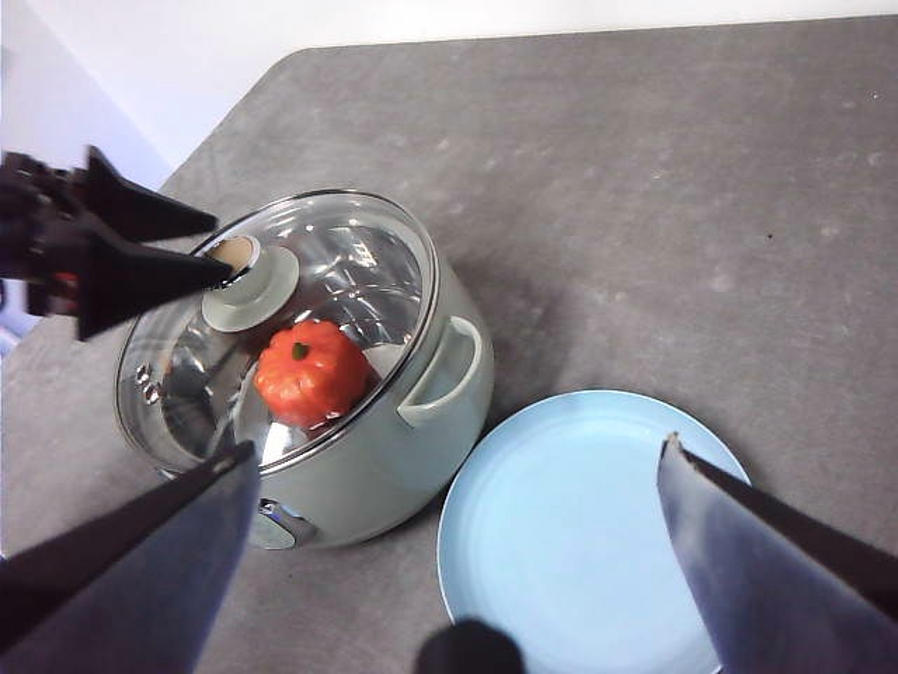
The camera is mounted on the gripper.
Moving the orange pumpkin away from the photo's centre by pulling: which side is the puller on, left or right?
left

A puck slides from the orange pumpkin horizontally toward the right border of the image. Will it go over the image's central vertical line?
yes

